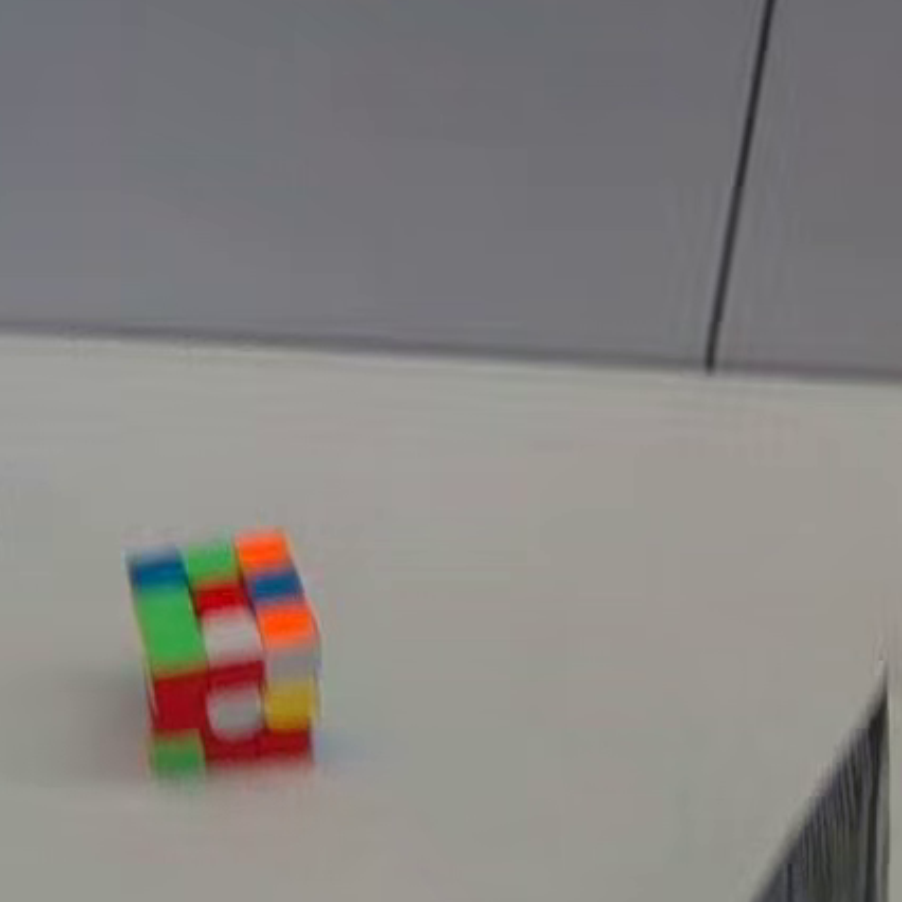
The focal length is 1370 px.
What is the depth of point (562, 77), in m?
0.567
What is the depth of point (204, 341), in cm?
67.1
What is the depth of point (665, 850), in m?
0.446
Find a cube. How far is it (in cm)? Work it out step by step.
Position in the image: (227, 623)
Endpoints: (215, 543), (242, 763)
Size in pixels = √((242 - 215)² + (763 - 543)²) = 222 px
Actual size ≈ 7.6 cm
Depth = focal length · actual size / size in pixels = 1370 · 7.6 / 222 = 46.9 cm
